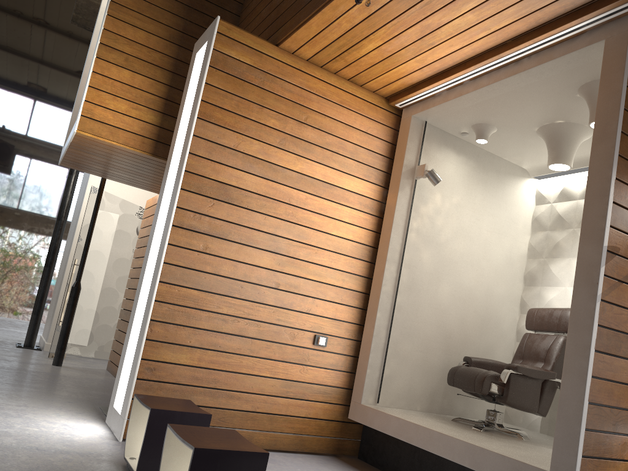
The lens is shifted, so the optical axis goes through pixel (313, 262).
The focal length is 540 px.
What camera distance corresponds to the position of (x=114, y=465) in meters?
3.07

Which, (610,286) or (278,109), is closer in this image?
(610,286)

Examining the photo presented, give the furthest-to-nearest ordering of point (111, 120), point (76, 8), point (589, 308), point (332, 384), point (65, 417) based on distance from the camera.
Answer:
point (76, 8) > point (111, 120) > point (332, 384) > point (65, 417) > point (589, 308)

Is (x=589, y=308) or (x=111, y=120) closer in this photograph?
(x=589, y=308)

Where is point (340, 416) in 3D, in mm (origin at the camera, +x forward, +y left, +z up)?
(4441, -218, -1260)

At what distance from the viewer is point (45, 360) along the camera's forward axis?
6690mm

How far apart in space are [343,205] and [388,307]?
3.04 feet

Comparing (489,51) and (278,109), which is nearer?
(489,51)

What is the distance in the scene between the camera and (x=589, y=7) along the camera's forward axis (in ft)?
10.2

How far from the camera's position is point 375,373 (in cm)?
440

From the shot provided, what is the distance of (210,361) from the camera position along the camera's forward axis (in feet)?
12.8

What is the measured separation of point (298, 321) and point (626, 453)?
2.32 m

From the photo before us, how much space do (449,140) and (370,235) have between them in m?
1.16

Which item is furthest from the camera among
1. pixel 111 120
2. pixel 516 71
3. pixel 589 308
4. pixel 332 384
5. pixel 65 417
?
pixel 111 120

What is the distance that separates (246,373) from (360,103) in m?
2.42

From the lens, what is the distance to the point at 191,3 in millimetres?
5113

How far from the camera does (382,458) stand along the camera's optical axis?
425 centimetres

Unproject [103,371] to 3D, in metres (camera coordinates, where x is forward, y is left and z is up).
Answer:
(6.78, 2.62, -1.36)

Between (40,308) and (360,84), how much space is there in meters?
5.75

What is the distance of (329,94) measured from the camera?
446 cm

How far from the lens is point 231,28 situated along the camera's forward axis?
404 cm

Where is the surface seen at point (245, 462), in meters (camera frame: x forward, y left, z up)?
(2.30, 0.29, -0.85)

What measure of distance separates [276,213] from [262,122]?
70 centimetres
